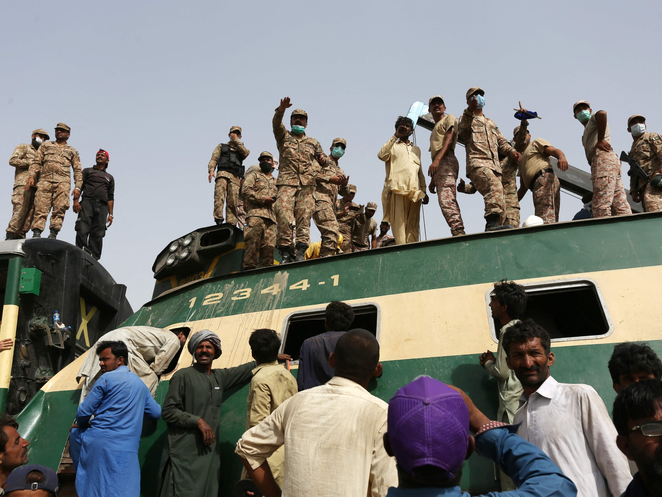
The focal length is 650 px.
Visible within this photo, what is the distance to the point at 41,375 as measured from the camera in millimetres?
7287

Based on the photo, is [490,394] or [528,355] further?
[490,394]

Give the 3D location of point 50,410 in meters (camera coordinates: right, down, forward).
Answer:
(-2.63, 1.52, 6.04)

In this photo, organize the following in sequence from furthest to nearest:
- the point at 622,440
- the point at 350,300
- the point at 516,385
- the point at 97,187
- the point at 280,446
the point at 97,187, the point at 350,300, the point at 516,385, the point at 280,446, the point at 622,440

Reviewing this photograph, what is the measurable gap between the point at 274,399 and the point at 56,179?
7.23 m

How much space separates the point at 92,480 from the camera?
4.37 metres

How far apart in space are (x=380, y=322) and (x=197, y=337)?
59.5 inches

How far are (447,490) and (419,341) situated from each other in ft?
10.6

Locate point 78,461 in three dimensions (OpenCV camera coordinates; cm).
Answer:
(-180, 152, 460)

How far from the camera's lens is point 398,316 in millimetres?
5408

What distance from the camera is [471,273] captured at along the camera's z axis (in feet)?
17.9

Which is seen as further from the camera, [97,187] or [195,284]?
[97,187]

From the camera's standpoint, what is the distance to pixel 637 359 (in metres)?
3.32

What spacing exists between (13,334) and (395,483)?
236 inches

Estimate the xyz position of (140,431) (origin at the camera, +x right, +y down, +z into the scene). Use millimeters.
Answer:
(-1377, 1320, 4671)

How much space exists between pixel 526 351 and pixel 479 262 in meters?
2.14

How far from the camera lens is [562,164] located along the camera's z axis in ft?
25.6

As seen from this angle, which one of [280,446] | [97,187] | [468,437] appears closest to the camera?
[468,437]

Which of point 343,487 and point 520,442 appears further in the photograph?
point 343,487

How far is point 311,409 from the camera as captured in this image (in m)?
2.91

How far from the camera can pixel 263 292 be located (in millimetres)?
6268

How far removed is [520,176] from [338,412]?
6.42 metres

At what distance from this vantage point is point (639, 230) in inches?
207
